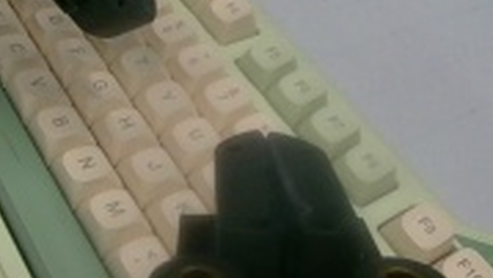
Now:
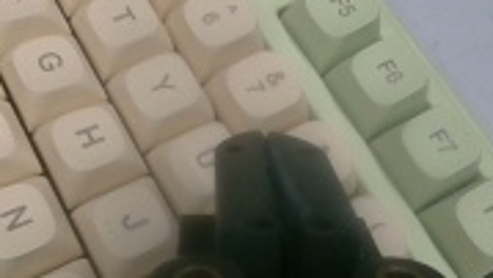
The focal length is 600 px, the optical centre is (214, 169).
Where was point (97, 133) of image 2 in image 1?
[130, 121]
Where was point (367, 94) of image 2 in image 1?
[289, 99]
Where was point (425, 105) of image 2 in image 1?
[324, 104]
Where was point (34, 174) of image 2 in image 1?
[94, 143]
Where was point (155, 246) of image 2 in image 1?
[167, 177]
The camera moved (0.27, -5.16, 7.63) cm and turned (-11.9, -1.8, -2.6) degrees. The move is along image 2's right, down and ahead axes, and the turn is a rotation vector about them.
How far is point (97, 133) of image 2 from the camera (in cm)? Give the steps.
In image 1: (130, 121)
Lens distortion: small
Without the rotation = (130, 121) rotated by (11.9, 1.8, 2.6) degrees = (151, -11)
Parallax in y = -11 - 133 = -144 px
Pixels from centre = -11 - 169 = -180 px
Depth = (focal length * move down - pixels from centre * move ahead) / parallax = (600 * (-5.16) - (-180) * 7.63) / (-144) = (-3096 - (-1373.4)) / (-144) = -1722.6 / (-144) = 12.0 cm
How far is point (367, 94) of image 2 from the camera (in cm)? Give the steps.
In image 1: (289, 99)
Lens distortion: small
Without the rotation = (289, 99) rotated by (11.9, 1.8, 2.6) degrees = (318, -29)
Parallax in y = -29 - 94 = -123 px
Pixels from centre = -29 - 169 = -198 px
Depth = (focal length * move down - pixels from centre * move ahead) / parallax = (600 * (-5.16) - (-198) * 7.63) / (-123) = (-3096 - (-1510.74)) / (-123) = -1585.26 / (-123) = 12.9 cm
